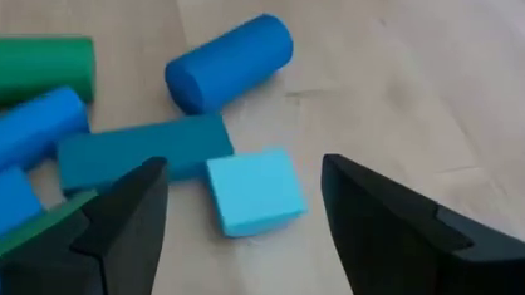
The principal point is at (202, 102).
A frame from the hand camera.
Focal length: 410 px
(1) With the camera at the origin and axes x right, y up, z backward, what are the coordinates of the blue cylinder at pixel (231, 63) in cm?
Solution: (1.2, 1.9, -19.2)
